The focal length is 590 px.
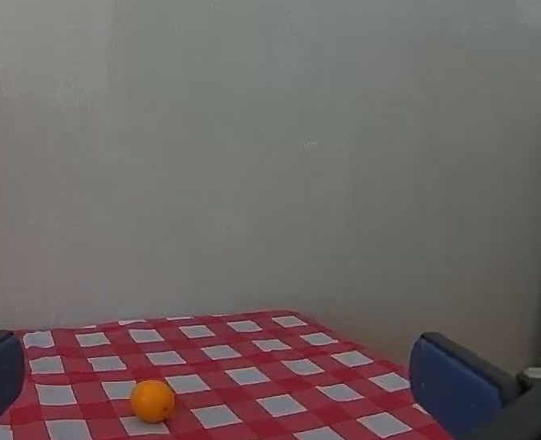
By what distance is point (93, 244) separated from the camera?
24.13 inches

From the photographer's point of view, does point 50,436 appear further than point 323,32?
No

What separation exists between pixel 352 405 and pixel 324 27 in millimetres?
459

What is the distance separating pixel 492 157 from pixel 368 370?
1.608ft

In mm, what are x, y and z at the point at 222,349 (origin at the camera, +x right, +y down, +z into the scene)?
(-45, 127, 574)

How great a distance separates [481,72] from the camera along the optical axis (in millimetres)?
850

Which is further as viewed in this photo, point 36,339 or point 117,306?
point 117,306

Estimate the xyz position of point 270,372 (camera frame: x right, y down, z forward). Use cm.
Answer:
(0.2, 13.6, 52.4)

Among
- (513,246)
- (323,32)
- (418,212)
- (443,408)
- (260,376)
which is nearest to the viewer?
(443,408)

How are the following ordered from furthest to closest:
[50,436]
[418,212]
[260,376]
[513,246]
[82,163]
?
[513,246] → [418,212] → [82,163] → [260,376] → [50,436]

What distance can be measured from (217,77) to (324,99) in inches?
5.69

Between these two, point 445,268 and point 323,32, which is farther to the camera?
point 445,268

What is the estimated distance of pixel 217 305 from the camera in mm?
690

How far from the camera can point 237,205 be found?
2.251 feet

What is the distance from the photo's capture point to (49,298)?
0.596 meters

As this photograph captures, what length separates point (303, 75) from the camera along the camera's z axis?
2.316 ft

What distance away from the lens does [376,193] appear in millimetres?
779

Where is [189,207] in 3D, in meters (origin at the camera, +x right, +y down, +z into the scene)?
(-0.090, -0.014, 0.658)

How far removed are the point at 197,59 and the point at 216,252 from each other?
0.719 ft

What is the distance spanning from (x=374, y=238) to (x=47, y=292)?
42.0cm

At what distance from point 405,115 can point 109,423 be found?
0.565m

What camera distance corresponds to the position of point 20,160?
0.565 metres

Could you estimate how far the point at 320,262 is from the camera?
75.0cm
